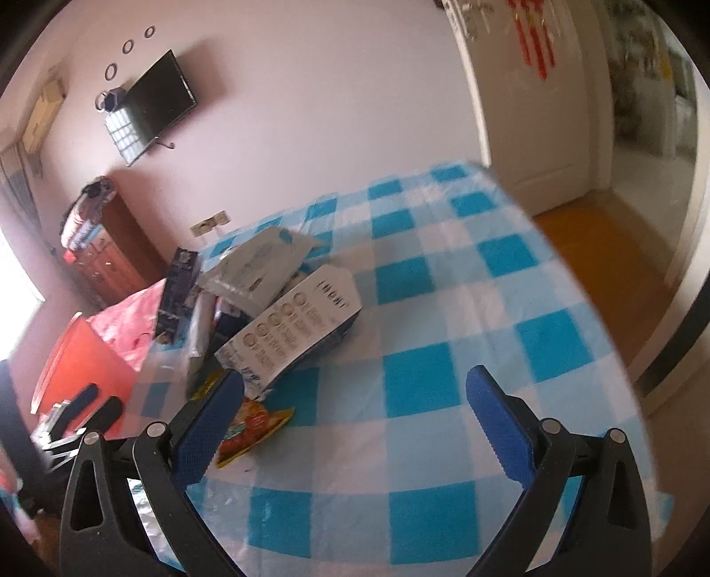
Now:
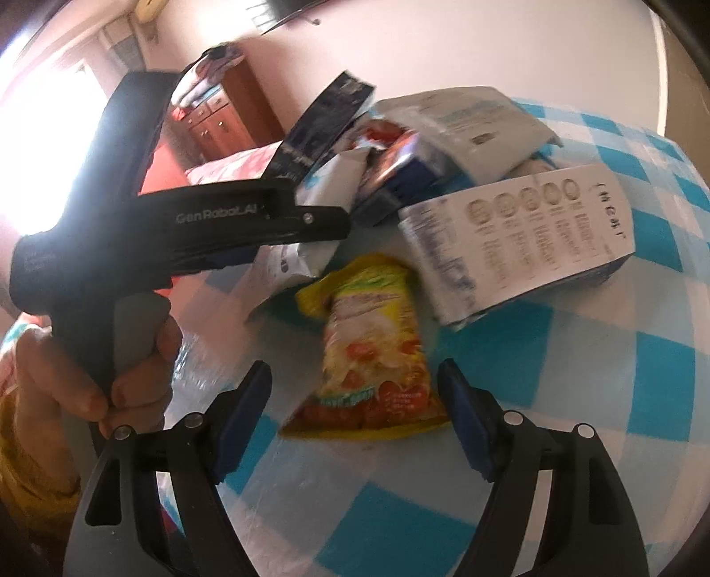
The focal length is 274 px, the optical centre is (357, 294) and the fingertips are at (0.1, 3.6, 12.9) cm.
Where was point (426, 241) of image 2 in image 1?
[230, 364]
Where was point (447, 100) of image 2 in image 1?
[236, 259]
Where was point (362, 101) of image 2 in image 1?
[193, 265]
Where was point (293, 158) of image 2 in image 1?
[167, 317]
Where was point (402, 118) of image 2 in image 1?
[212, 287]
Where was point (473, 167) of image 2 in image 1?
[250, 308]
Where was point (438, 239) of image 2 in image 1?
[234, 362]
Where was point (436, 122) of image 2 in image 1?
[229, 284]
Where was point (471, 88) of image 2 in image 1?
[255, 238]
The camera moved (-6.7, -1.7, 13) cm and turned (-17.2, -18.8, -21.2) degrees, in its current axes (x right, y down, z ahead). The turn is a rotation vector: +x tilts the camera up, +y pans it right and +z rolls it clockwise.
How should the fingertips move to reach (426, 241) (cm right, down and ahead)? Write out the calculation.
In image 1: (230, 364)
Lens distortion: too large to triangulate
Depth by eye ~ 11.1 cm
Right of the camera = (x - centre x) * depth / focal length = (426 - 357) * 11.1 / 274 = 2.8 cm
Down from the camera = (y - centre y) * depth / focal length = (241 - 294) * 11.1 / 274 = -2.1 cm
Offset = (right, down, depth) - fingertips = (2.8, -2.1, 11.1) - (0.1, 3.6, 12.9) = (2.7, -5.7, -1.8) cm
Between the fingers? no
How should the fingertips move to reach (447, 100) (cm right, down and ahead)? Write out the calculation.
In image 1: (236, 259)
Lens distortion: too large to triangulate
Depth by eye ~ 14.8 cm
Right of the camera ~ 6.3 cm
Down from the camera ~ -13.5 cm
Offset = (right, down, depth) - fingertips = (6.3, -13.5, 14.8) - (0.1, 3.6, 12.9) = (6.2, -17.1, 1.9) cm
Between the fingers? no
